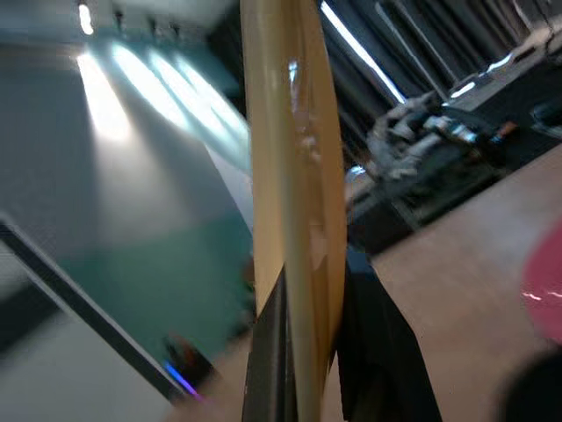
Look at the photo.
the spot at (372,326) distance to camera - 7 centimetres.
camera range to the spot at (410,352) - 7 centimetres.
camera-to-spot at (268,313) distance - 7 centimetres.
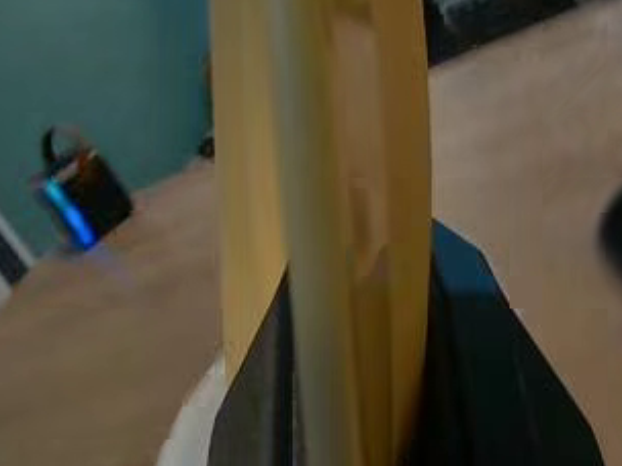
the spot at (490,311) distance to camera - 8 centimetres.
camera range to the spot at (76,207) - 78 centimetres.
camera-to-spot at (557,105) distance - 48 centimetres.
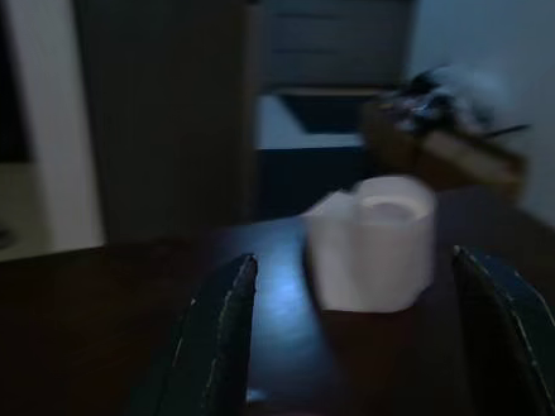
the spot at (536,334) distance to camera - 8 centimetres.
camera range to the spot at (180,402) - 7 centimetres.
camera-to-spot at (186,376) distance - 7 centimetres.
